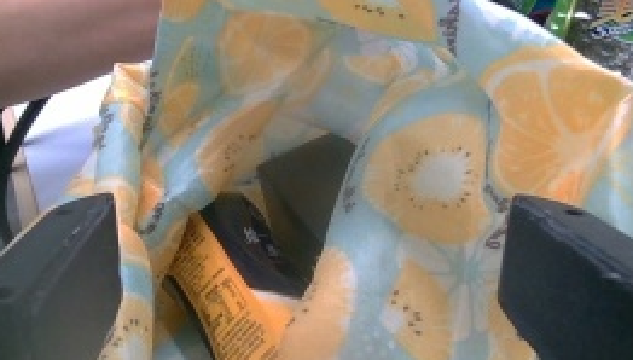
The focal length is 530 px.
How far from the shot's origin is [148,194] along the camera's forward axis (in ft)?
0.697

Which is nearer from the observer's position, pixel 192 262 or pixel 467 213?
pixel 467 213

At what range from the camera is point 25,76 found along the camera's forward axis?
34.4 cm

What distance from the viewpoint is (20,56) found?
33.6cm

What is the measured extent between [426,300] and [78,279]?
11.7cm

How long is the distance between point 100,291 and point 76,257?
1.2 centimetres

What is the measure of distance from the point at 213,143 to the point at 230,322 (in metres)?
0.078

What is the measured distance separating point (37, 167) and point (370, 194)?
1.070ft

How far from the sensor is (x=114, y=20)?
1.145 ft

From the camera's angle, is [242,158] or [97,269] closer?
[97,269]

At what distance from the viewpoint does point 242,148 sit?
0.802ft

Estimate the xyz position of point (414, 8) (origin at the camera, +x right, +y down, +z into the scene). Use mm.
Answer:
(27, -49, 154)

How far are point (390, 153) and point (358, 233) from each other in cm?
3.1

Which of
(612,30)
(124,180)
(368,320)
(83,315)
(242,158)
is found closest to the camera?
(83,315)

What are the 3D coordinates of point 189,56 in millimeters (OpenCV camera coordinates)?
(-52, -50, 210)

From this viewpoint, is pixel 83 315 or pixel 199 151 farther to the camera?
pixel 199 151

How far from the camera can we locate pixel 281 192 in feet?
0.821

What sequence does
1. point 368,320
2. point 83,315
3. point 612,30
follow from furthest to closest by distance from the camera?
point 612,30
point 368,320
point 83,315

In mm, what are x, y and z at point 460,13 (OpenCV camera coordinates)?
(38, -45, 147)

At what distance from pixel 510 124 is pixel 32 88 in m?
0.330

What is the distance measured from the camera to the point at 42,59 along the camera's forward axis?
0.342 meters

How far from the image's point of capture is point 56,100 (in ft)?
1.598

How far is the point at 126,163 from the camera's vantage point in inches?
7.83
